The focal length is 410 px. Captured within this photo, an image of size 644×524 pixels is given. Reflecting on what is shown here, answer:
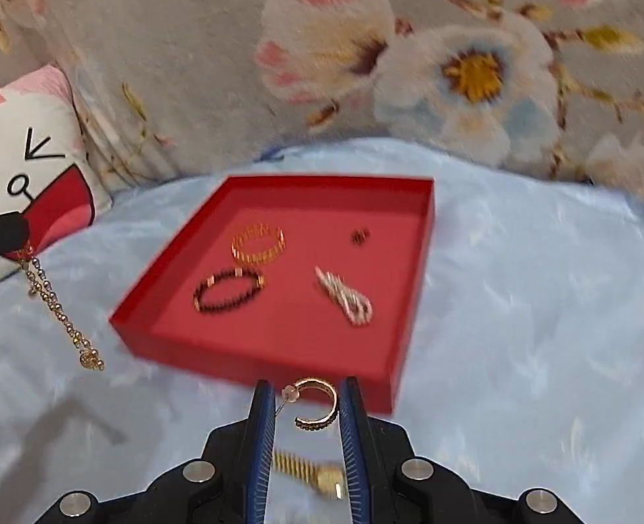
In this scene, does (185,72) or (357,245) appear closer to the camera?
(357,245)

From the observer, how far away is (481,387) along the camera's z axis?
27.2cm

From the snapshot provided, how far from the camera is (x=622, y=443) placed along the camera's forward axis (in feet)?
0.677

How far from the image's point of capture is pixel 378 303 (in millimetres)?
349

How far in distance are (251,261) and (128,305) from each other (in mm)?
134

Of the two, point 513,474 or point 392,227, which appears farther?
point 392,227

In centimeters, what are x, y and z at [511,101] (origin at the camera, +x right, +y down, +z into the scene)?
(21.3, -18.4, 40.1)

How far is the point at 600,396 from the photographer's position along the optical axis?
242 millimetres

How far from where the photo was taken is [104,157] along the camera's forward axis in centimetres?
65.6

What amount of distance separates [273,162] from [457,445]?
1.425 ft

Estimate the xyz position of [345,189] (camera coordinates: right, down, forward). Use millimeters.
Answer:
(26, -79, 441)

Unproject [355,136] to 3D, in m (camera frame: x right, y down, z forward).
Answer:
(0.043, -0.161, 0.507)

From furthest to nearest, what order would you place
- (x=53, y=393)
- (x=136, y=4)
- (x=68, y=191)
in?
(x=68, y=191) > (x=136, y=4) > (x=53, y=393)

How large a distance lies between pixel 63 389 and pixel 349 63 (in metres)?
0.454

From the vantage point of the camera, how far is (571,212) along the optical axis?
0.380 metres

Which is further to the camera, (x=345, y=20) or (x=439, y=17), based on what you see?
(x=345, y=20)

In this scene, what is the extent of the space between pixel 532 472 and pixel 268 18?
0.502 metres

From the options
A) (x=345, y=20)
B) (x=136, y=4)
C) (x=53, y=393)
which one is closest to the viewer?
(x=53, y=393)

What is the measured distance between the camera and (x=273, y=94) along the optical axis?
49.3 centimetres

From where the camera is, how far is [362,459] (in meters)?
0.081

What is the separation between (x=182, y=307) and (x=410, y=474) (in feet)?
1.138

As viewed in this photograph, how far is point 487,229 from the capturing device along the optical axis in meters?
0.391

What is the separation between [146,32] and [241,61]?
0.149m
